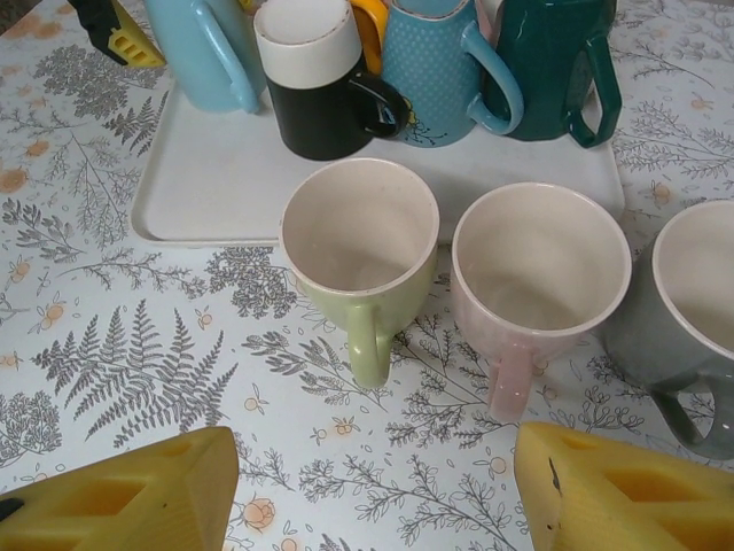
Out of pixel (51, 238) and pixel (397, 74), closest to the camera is pixel (397, 74).
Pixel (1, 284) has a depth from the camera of 36.0cm.
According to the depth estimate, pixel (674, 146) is 34.8cm from the camera.
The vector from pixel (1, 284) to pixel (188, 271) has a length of 16.0cm.
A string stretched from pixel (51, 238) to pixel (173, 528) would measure 39.8cm.
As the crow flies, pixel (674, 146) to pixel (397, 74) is 22.6cm.
